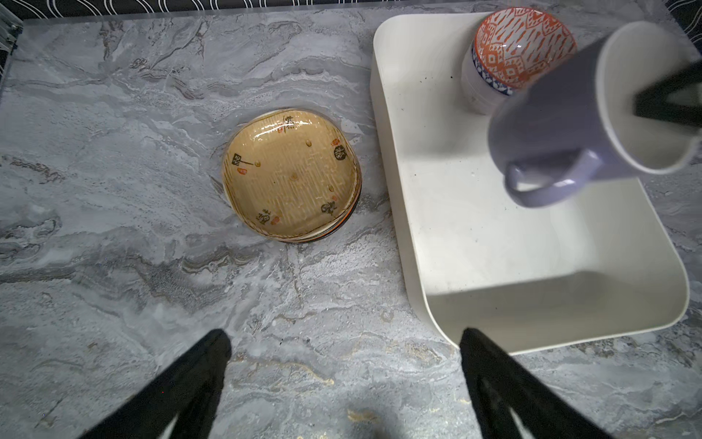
1. If you kept only the pixel columns with index above width / 2, would the part of the orange-patterned bowl at (524, 46) still be visible?
yes
2. Cutting the print down the middle and keeping only the left piece, would you still have most of the orange-patterned bowl at (524, 46)?
no
